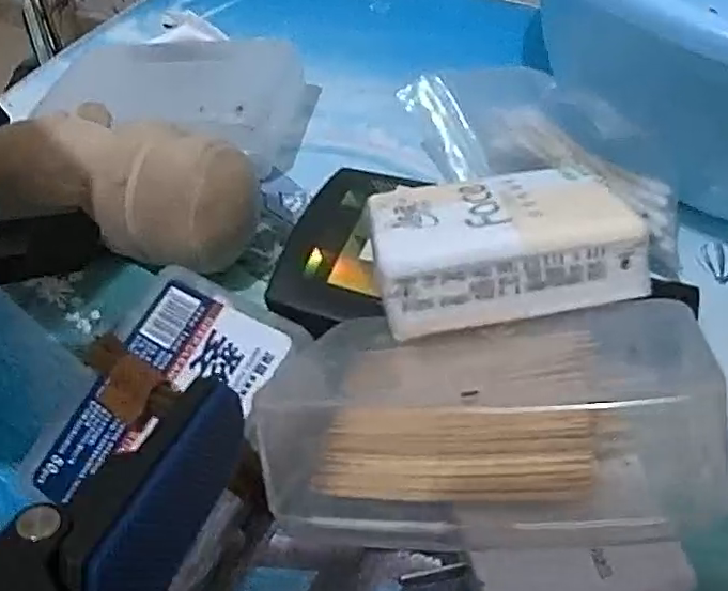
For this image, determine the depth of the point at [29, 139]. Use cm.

I'd estimate 21 cm.

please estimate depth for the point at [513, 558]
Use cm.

Estimated at 13 cm.

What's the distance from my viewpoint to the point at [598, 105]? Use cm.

About 19 cm.

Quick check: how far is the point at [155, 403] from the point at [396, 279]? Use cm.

Roughly 7 cm in a straight line.

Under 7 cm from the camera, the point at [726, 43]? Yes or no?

No.

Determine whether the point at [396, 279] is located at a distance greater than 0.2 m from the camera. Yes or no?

No.

